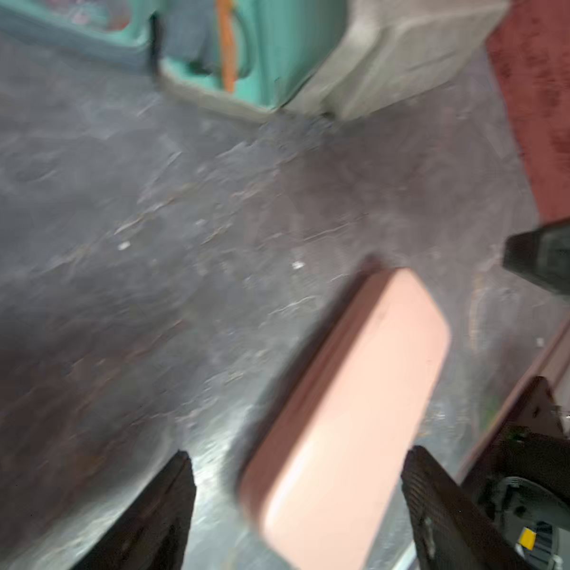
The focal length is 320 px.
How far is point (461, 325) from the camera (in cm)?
28.9
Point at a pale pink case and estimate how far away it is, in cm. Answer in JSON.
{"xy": [321, 476], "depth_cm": 15.3}
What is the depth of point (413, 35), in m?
0.170
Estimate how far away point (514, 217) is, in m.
0.382
